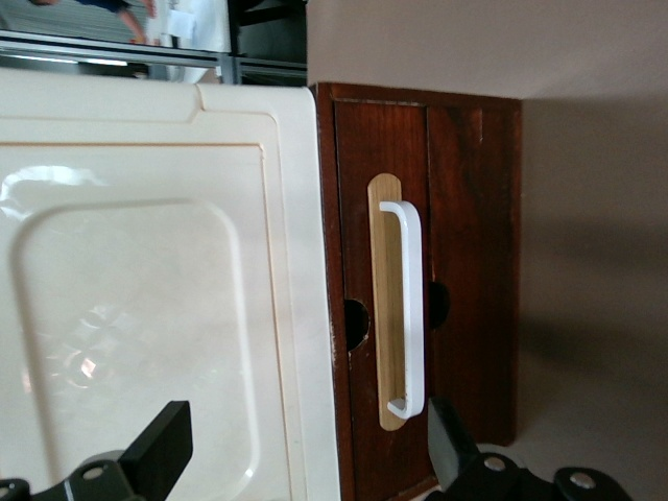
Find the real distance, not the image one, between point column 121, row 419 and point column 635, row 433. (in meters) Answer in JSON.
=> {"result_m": 0.379}
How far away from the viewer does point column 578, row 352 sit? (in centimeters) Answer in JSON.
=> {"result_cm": 35.3}
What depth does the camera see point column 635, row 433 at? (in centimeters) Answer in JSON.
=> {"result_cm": 32.2}
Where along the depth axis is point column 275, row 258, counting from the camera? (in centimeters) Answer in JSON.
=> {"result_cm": 27.2}
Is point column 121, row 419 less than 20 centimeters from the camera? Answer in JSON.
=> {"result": false}
